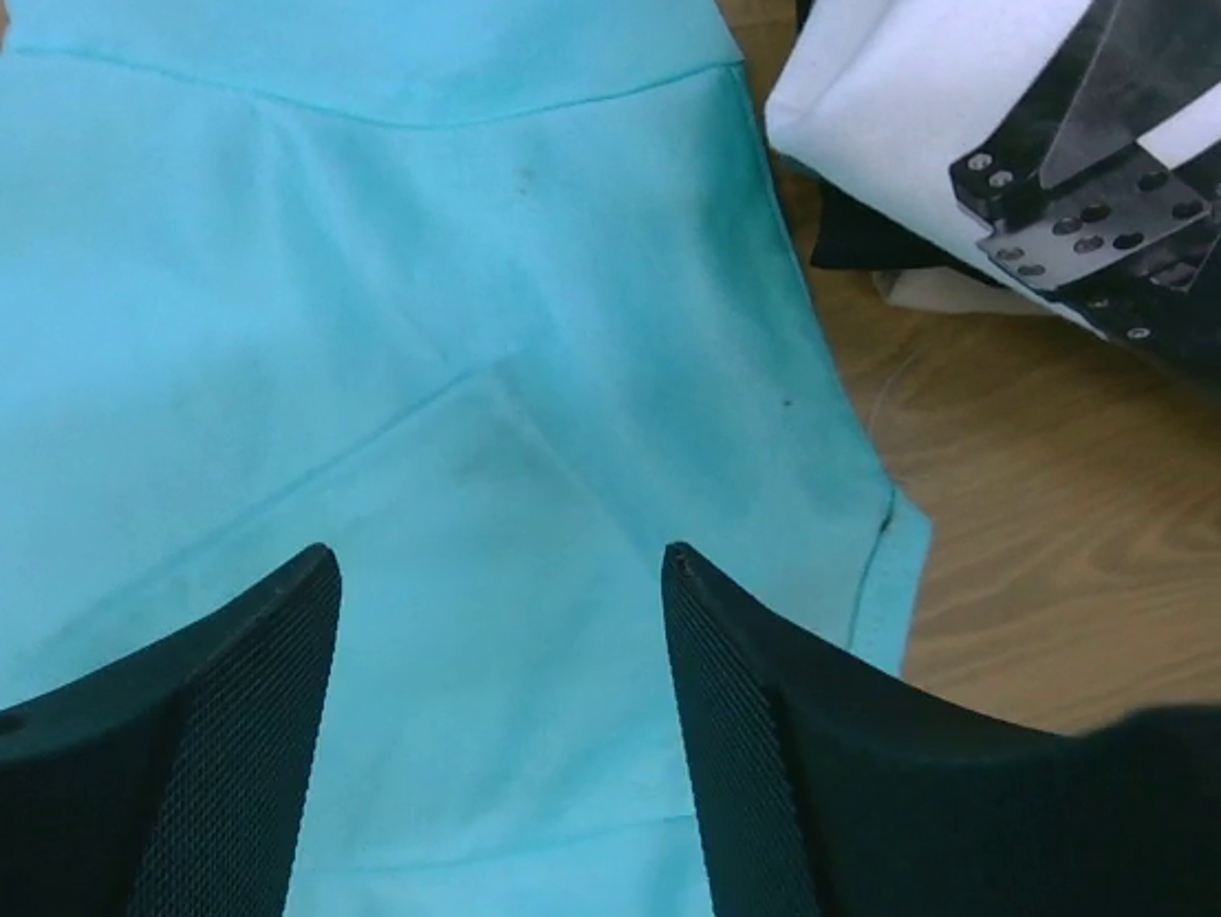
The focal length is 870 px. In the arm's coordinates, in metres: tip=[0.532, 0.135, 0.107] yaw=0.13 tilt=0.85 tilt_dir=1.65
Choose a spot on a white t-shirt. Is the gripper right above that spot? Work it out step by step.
White t-shirt: at (966, 71)
Where the gripper would land: (491, 514)
Error right in the image: about 0.076 m
Error up in the image: about 0.080 m
Image right, in the arm's axes = (cos(yaw), sin(yaw)) = (cos(0.13), sin(0.13)) = (0.992, 0.130)
Image up, in the arm's axes = (-sin(yaw), cos(yaw)) = (-0.130, 0.992)
Move = error right * image right + error up * image up = 0.076 * (0.992, 0.130) + 0.080 * (-0.130, 0.992) = (0.065, 0.089) m
Goal = tip + move = (0.532, 0.135) + (0.065, 0.089) = (0.597, 0.224) m
Length of the move = sqrt(0.065^2 + 0.089^2) = 0.110 m
Lined up (within 0.02 m)? 0.110 >= 0.02, so no
